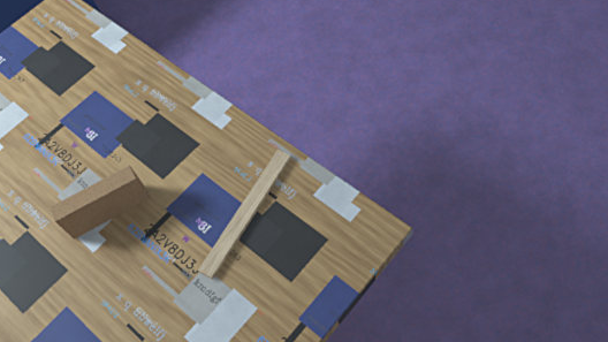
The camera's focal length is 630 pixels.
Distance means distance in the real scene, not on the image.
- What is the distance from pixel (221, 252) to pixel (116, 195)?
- 205 millimetres
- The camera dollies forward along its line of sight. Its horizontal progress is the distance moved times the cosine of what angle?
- 60 deg
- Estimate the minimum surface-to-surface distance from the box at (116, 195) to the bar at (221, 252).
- 159 millimetres
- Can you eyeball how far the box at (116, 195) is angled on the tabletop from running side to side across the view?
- 30 deg
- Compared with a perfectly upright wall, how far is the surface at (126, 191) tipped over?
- 1 deg
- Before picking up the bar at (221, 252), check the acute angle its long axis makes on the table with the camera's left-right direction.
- 60 deg
